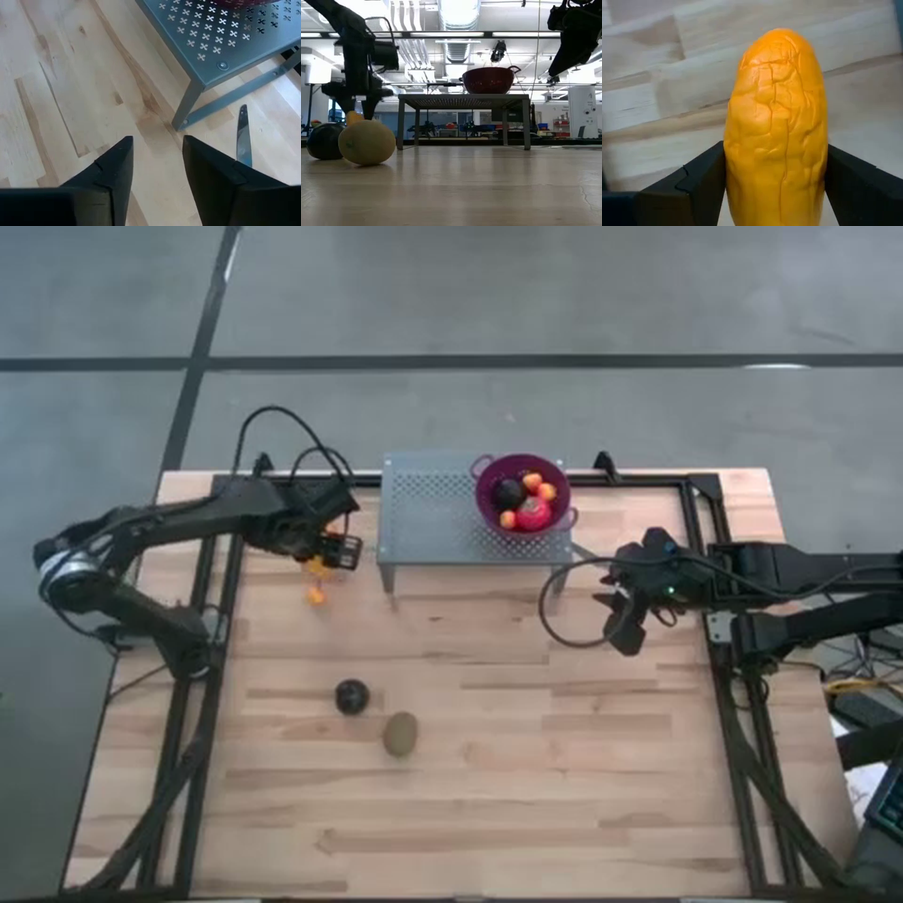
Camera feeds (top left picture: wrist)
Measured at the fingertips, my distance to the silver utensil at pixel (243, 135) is 8.6 inches.
